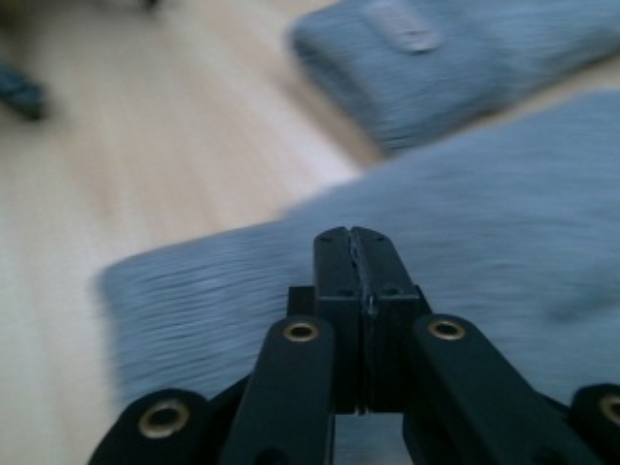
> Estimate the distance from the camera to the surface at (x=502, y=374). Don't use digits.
fifty-eight millimetres
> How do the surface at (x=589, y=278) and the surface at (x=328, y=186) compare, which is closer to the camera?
the surface at (x=589, y=278)
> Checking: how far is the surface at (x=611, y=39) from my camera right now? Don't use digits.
two hundred two millimetres
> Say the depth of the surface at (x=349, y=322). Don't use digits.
seventy-seven millimetres
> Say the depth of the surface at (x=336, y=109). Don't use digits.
one hundred ninety-nine millimetres
